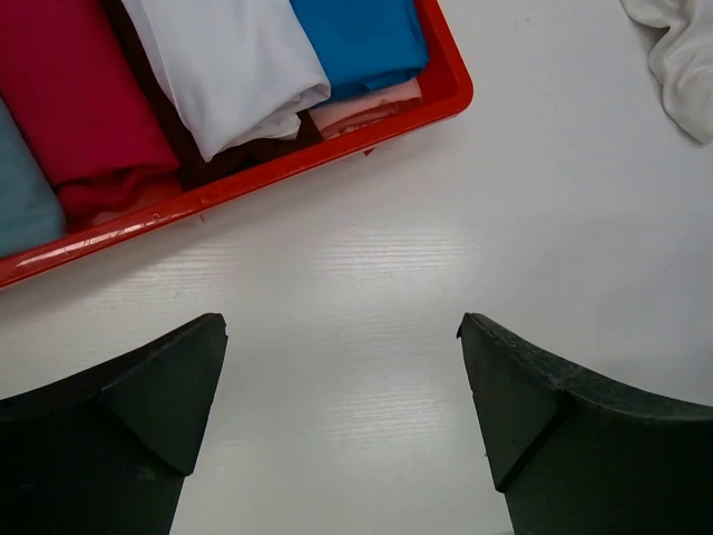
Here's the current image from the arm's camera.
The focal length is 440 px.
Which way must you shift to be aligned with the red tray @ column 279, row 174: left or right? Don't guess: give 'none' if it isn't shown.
left
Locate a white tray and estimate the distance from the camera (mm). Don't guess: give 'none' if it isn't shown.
none
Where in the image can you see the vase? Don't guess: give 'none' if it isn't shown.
none
